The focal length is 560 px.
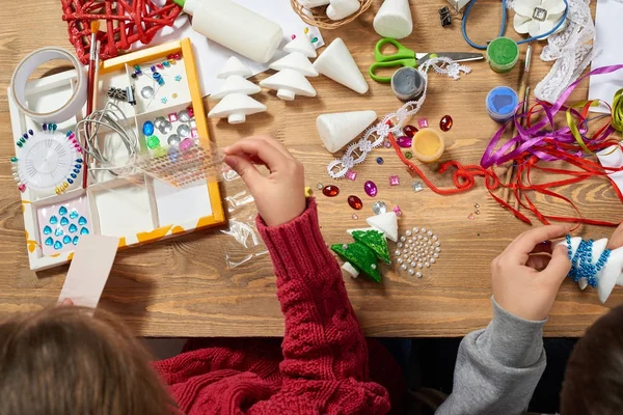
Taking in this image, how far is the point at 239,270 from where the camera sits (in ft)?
3.01

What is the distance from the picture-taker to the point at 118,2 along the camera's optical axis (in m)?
1.02

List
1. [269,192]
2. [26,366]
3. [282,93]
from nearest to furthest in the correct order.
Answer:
[26,366] → [269,192] → [282,93]

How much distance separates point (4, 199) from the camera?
1.01m

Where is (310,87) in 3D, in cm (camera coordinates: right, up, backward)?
(0, 20, -94)

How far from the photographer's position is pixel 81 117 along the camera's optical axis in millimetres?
993

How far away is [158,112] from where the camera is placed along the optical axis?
98cm

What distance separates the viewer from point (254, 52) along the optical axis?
946 mm

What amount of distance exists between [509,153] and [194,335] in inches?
22.8

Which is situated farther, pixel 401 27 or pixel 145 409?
pixel 401 27

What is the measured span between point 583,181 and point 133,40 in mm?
797

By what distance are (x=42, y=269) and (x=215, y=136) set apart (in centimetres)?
38

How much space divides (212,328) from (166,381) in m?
0.11

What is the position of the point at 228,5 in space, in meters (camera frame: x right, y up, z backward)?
(-0.14, 0.35, -0.96)

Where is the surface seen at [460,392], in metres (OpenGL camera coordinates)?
(0.22, -0.27, -0.82)

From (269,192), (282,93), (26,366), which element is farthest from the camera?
(282,93)

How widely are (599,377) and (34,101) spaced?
100 cm

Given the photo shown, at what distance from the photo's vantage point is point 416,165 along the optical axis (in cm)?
90

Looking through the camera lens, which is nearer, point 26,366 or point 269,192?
point 26,366

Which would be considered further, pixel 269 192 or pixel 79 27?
pixel 79 27

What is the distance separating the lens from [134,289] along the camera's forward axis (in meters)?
0.94

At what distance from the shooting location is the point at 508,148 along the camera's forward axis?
88cm

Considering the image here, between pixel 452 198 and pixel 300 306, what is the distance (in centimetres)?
30
